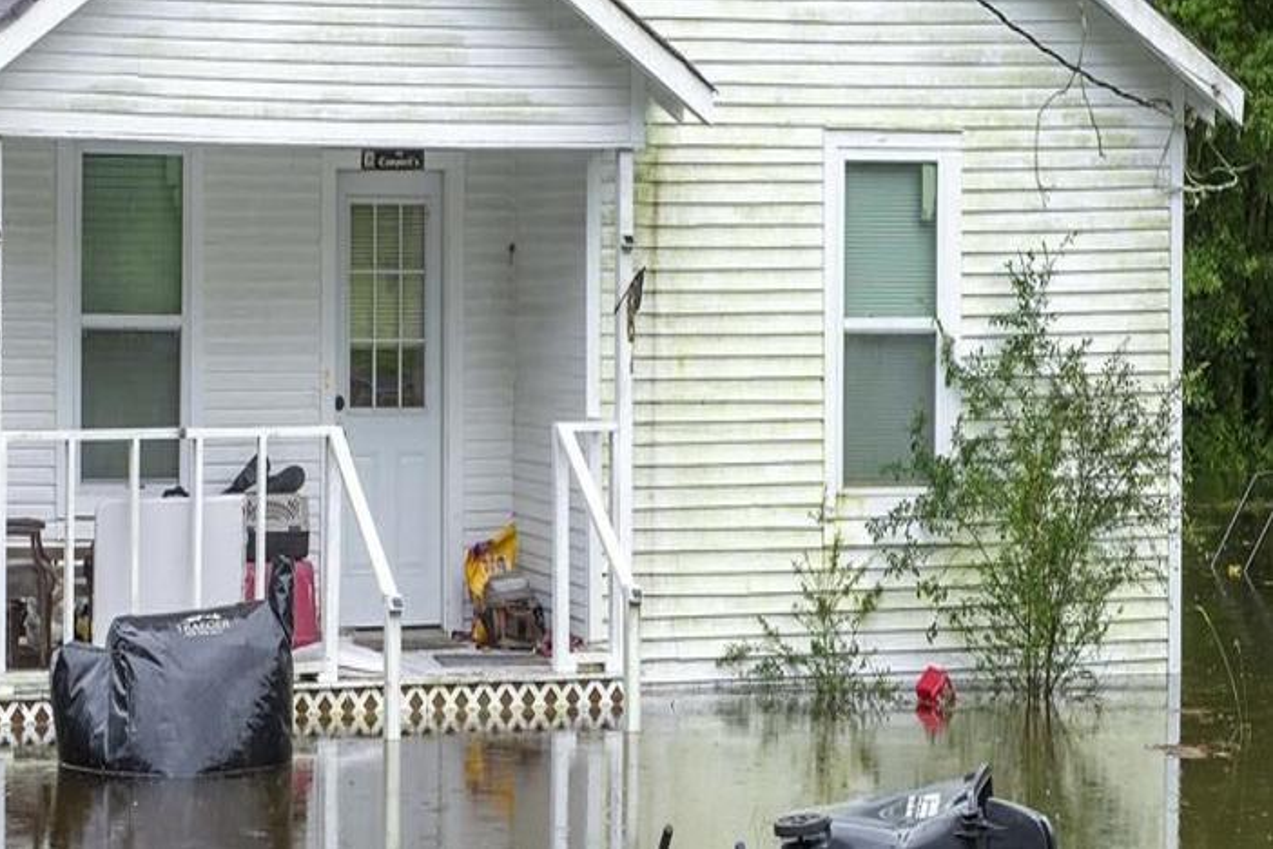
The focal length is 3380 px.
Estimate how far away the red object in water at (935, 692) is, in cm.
1731.2
